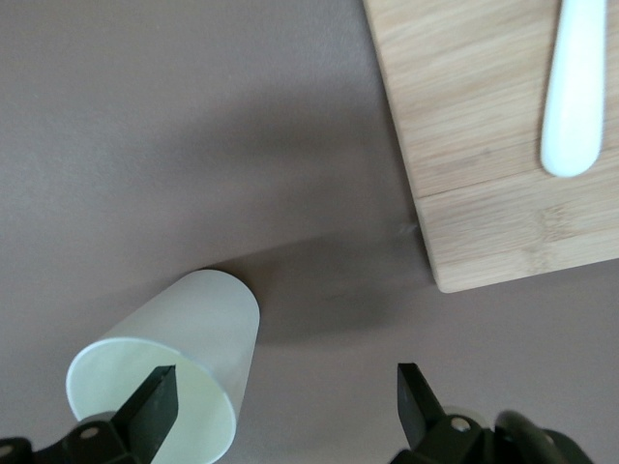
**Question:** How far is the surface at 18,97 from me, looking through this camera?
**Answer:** That's 7.8 in.

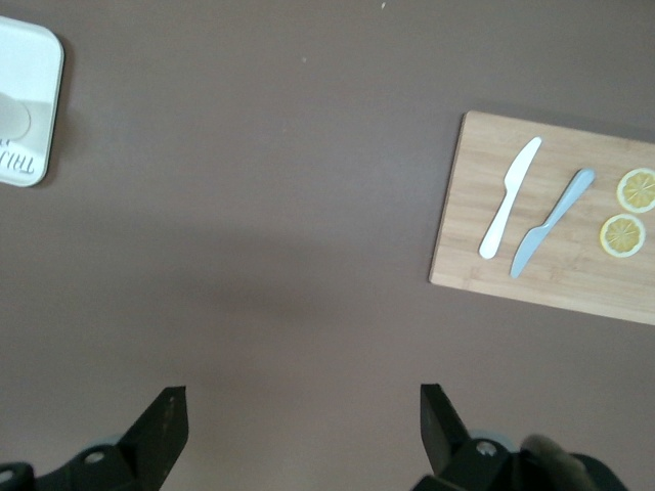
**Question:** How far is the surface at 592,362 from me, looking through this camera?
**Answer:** That's 22.3 in.

